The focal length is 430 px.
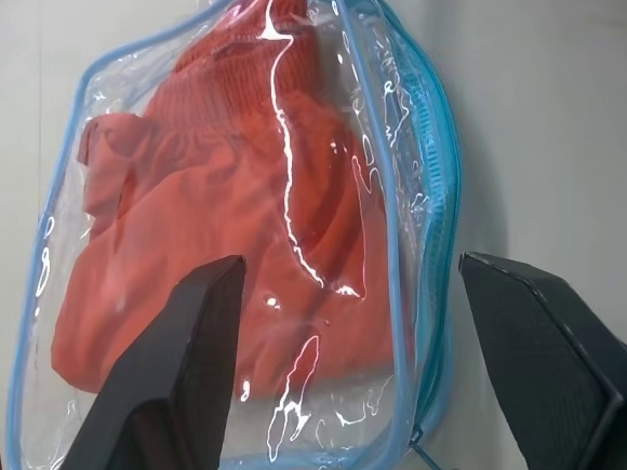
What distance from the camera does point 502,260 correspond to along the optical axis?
0.290 ft

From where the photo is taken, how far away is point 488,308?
0.09 metres

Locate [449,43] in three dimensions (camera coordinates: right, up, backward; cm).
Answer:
(6.0, 8.5, -19.0)

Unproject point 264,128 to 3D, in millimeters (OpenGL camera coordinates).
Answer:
(-21, 45, -179)

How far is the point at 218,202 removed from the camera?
178 mm

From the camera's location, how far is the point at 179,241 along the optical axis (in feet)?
0.59

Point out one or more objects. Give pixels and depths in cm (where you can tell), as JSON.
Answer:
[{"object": "cloth", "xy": [208, 192], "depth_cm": 18.3}, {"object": "pouch", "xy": [58, 192]}]

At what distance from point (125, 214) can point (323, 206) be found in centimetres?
10.5

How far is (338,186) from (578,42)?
11.1 centimetres

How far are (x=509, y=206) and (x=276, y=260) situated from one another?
3.26 inches

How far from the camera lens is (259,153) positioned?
0.18 metres

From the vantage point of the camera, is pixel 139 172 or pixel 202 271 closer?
pixel 202 271

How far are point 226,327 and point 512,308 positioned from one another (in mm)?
54

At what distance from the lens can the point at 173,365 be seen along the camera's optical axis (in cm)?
6.0

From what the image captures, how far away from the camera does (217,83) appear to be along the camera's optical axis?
19.5 centimetres

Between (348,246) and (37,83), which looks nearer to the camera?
(348,246)

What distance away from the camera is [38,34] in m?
0.52

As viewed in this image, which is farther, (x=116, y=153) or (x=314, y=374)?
(x=116, y=153)
